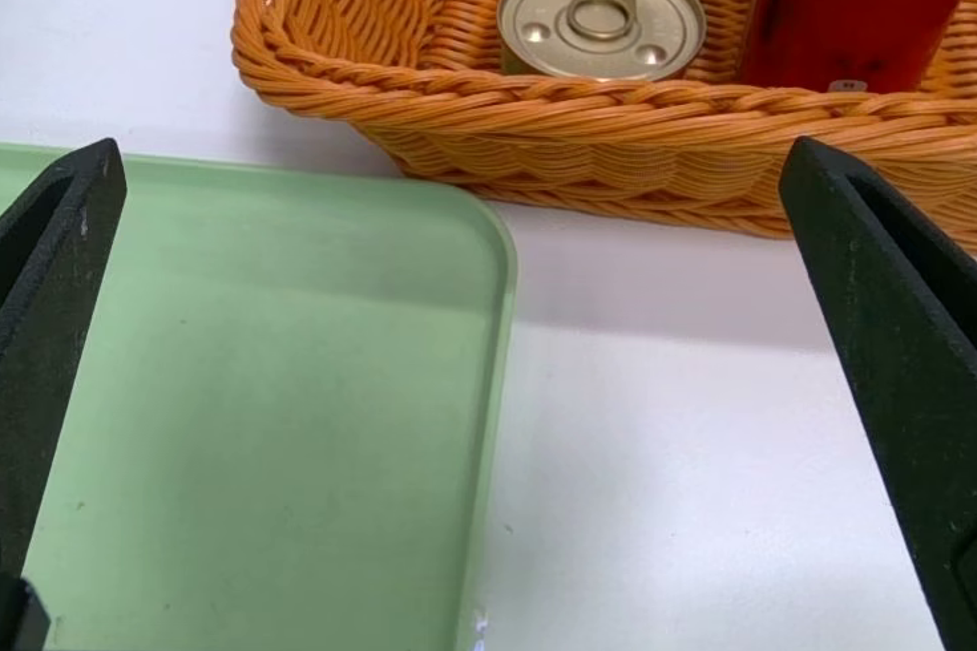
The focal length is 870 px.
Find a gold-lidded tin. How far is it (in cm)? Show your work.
Position in the image: (601, 16)
Opposite edges: (497, 16), (703, 16)
Span in pixels = 703 − 497 = 206 px
Real span ≈ 6.6 cm
Depth = focal length × real span / span in pixels = 870 × 6.6 / 206 = 27.9 cm
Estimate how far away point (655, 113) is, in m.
0.20
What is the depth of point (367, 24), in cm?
29.7
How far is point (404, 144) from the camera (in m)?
0.26
